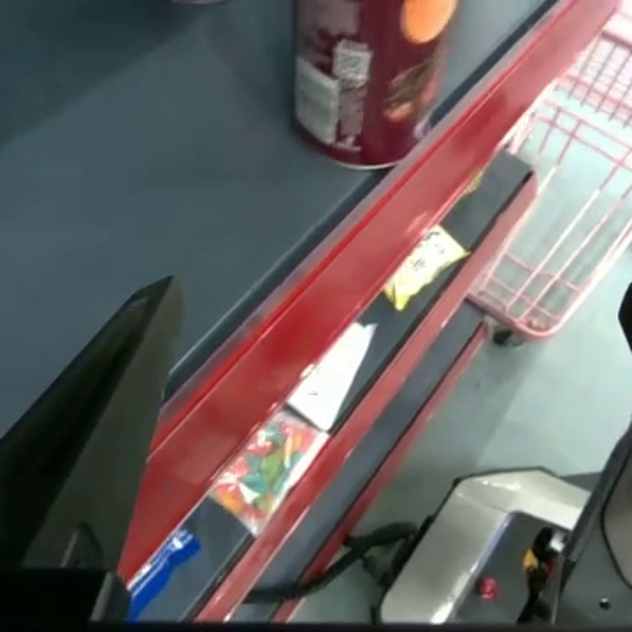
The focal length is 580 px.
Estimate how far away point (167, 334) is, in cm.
11.9
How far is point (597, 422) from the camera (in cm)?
132.8
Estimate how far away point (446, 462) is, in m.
1.238
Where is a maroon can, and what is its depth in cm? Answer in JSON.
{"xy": [369, 41], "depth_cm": 21.7}
